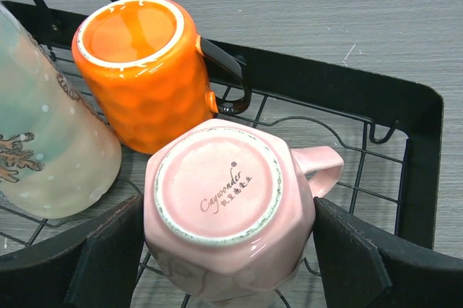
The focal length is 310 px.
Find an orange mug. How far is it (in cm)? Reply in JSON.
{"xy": [140, 48], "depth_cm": 18.9}
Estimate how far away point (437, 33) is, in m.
0.33
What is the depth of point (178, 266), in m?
0.11
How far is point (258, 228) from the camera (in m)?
0.10
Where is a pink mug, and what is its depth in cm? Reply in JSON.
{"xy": [230, 193], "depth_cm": 11.1}
